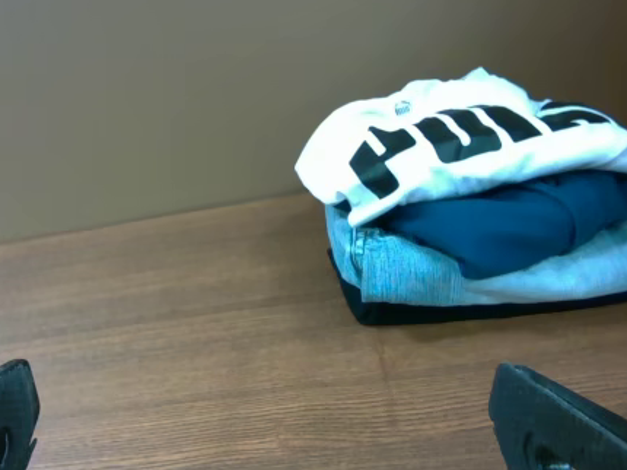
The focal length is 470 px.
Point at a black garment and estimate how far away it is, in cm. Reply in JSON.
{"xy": [376, 314], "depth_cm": 37.0}
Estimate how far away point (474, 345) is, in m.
0.34
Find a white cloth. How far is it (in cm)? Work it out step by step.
Location: (445, 148)
Endpoints: (297, 170), (601, 113)
Size in pixels = √((601 − 297)² + (170 − 113)²) = 309 px
Physical size ≈ 24.4 cm
Distance = focal length × physical size ÷ size in pixels = 470 × 24.4 ÷ 309 = 37.1 cm
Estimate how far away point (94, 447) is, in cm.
31.9
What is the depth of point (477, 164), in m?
0.33
